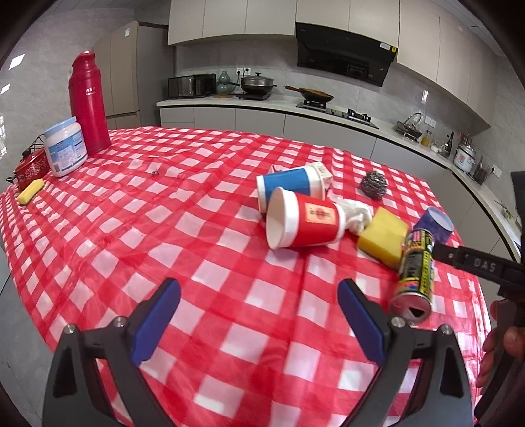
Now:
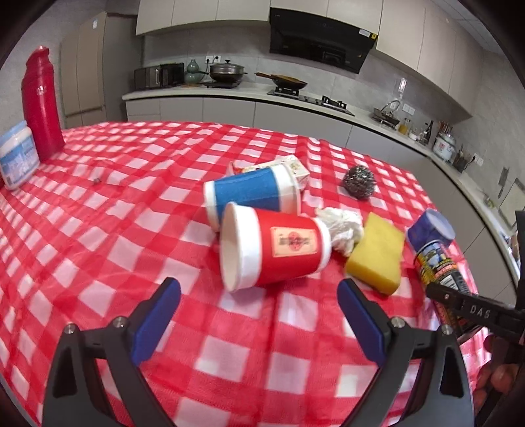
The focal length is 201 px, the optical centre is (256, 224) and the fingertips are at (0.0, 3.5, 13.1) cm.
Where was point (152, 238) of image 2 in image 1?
[212, 215]
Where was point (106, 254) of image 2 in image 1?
[173, 224]
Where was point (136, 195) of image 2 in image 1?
[195, 186]
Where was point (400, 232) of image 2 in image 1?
[405, 224]
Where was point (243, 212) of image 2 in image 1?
[287, 192]
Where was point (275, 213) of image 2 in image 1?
[307, 196]
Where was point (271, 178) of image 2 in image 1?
[304, 175]
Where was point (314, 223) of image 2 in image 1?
[334, 206]
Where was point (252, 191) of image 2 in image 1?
[290, 183]
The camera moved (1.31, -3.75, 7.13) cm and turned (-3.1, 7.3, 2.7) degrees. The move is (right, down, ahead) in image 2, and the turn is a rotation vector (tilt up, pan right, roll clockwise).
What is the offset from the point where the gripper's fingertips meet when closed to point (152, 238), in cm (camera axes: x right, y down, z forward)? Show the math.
In image 1: (212, 215)
Lens distortion: noticeable, but triangulation still works here
With the camera's turn undone = (212, 215) rotated by (3.1, -7.3, -2.7) degrees = (183, 206)
Shift in y = 206 - 238 = -32 px
Pixels from centre = 206 - 224 = -18 px
Depth = (focal length * move down - pixels from centre * move ahead) / shift = (201 * (-3.75) - (-18) * 7.13) / (-32) = (-753.75 - (-128.34)) / (-32) = -625.41 / (-32) = 19.5 cm
Right of the camera ≈ -11.1 cm
Down from the camera ≈ 1.5 cm
Offset = (right, down, depth) - fingertips = (-11.1, 1.5, 19.5) - (0.0, 3.5, 13.1) = (-11.1, -2.0, 6.4) cm
Between the fingers? no
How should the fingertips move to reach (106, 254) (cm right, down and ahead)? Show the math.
In image 1: (173, 224)
Lens distortion: too large to triangulate
Depth by eye ≈ 16.4 cm
Right of the camera ≈ -15.5 cm
Down from the camera ≈ 3.1 cm
Offset = (right, down, depth) - fingertips = (-15.5, 3.1, 16.4) - (0.0, 3.5, 13.1) = (-15.5, -0.4, 3.3) cm
Between the fingers? no
